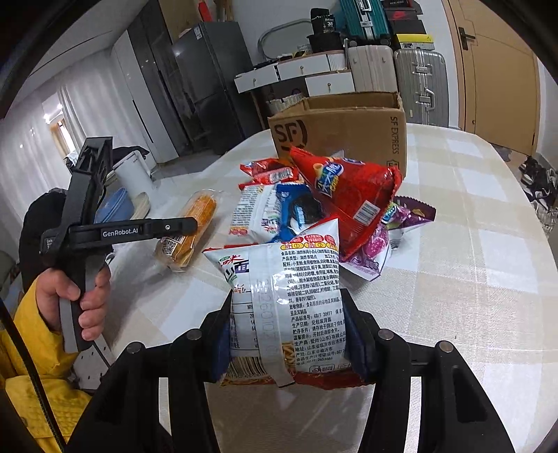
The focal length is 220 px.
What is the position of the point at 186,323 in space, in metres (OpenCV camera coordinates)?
(-0.114, 0.090, 0.207)

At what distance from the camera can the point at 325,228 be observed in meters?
0.118

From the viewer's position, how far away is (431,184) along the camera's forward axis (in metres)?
0.260

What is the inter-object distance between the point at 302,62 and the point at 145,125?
8.540 ft

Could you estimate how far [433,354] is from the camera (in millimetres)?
62

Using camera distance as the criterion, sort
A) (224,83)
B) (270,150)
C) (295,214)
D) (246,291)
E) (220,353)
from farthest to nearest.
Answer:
(224,83), (270,150), (295,214), (246,291), (220,353)

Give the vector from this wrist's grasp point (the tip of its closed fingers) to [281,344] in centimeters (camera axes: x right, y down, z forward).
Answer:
(-0.5, 0.8, -4.3)

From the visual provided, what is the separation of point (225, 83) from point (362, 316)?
2171 millimetres

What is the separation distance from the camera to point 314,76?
4.064ft

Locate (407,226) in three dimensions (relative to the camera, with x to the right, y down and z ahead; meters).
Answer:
(0.105, -0.014, 0.170)

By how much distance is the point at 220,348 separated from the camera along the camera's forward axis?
7.3 cm

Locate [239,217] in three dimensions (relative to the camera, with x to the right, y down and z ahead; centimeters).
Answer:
(-5.7, -2.8, 23.9)

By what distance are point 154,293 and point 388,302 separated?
28.8 cm

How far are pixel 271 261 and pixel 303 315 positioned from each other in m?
0.030

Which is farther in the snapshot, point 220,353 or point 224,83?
point 224,83

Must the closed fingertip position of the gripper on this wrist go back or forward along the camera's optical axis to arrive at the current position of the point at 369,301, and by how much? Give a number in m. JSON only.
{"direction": "forward", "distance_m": 0.046}

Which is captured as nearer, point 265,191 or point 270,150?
point 265,191

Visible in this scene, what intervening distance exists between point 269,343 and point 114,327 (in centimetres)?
30.3

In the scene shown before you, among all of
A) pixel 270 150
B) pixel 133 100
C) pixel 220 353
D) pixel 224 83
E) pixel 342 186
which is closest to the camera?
pixel 220 353

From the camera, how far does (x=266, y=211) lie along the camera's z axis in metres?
0.226

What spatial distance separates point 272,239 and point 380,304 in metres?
0.119

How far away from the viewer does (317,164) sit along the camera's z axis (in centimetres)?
15.9

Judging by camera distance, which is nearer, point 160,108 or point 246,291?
point 246,291

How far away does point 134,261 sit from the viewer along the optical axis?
0.321 m

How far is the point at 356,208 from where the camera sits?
159mm

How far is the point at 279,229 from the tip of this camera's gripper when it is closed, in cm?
9.4

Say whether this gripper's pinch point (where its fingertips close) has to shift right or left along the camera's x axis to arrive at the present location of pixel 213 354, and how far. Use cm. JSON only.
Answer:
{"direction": "left", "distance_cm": 2.9}
